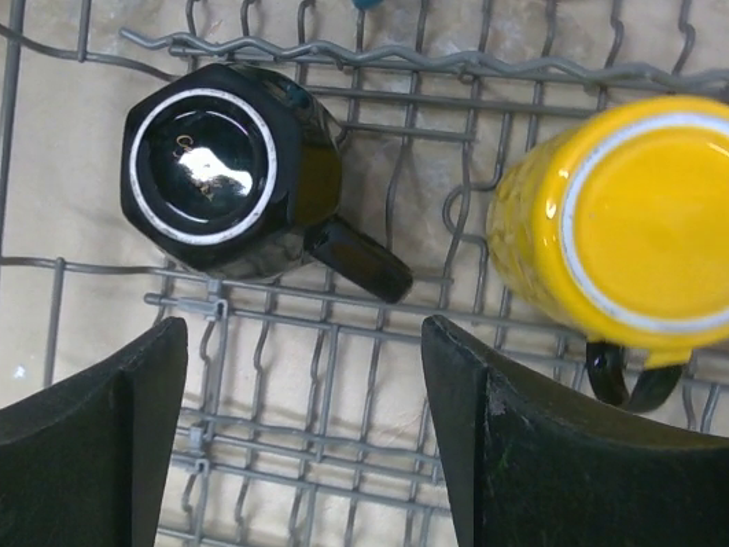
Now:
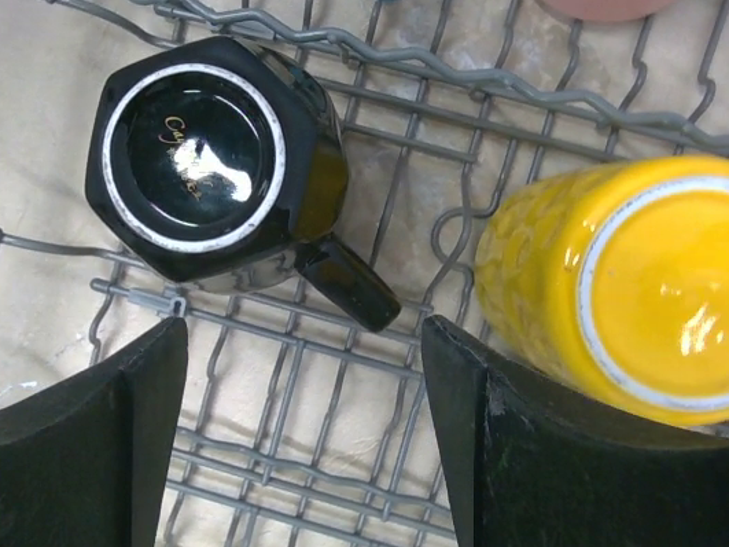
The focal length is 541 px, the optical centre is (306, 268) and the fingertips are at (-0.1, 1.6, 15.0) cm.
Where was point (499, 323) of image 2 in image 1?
[515, 286]
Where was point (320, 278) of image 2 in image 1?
[337, 262]
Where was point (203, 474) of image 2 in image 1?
[264, 459]
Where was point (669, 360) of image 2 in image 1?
[657, 289]
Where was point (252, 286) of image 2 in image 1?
[269, 271]
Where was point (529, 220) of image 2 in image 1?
[519, 183]
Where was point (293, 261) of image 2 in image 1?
[302, 245]
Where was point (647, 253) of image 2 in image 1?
[621, 193]
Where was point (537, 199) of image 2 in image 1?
[526, 163]
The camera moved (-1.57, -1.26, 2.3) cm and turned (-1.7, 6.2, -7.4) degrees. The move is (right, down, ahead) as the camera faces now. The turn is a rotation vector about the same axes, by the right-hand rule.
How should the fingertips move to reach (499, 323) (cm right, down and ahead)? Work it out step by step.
In image 1: (515, 286)
Lens distortion: small
With the camera's turn undone = (515, 286) rotated by (1.7, -6.2, 7.4) degrees = (447, 292)
Parallax in x = 447 - 499 = -52 px
Pixels from centre = 447 - 306 = 141 px
Depth = (focal length · move right - pixels from centre · move ahead) / parallax = (541 · (-1.57) - 141 · 2.3) / (-52) = (-849.37 - 324.3) / (-52) = -1173.67 / (-52) = 22.6 cm
Right of the camera = (x - centre x) · depth / focal length = (499 - 306) · 22.6 / 541 = 8.1 cm
Down from the camera = (y - centre y) · depth / focal length = (323 - 268) · 22.6 / 541 = 2.3 cm
From the fingertips = (right, down, depth) - fingertips = (8.1, 2.3, 22.6) - (-0.1, 1.6, 15.0) = (8.2, 0.7, 7.6) cm
Would the fingertips close on that exact spot? no
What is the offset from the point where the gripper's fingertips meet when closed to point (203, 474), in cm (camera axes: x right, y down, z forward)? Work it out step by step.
In image 1: (264, 459)
Lens distortion: small
With the camera's turn undone = (264, 459) rotated by (1.7, -6.2, 7.4) degrees = (182, 433)
Parallax in y = 433 - 474 = -41 px
Pixels from centre = 433 - 268 = 165 px
Depth = (focal length · move down - pixels from centre · move ahead) / parallax = (541 · (-1.26) - 165 · 2.3) / (-41) = (-681.66 - 379.5) / (-41) = -1061.16 / (-41) = 25.9 cm
Right of the camera = (x - centre x) · depth / focal length = (203 - 306) · 25.9 / 541 = -4.9 cm
Down from the camera = (y - centre y) · depth / focal length = (474 - 268) · 25.9 / 541 = 9.9 cm
From the fingertips = (right, down, depth) - fingertips = (-4.9, 9.9, 25.9) - (-0.1, 1.6, 15.0) = (-4.8, 8.3, 10.9) cm
Would the fingertips close on that exact spot? no
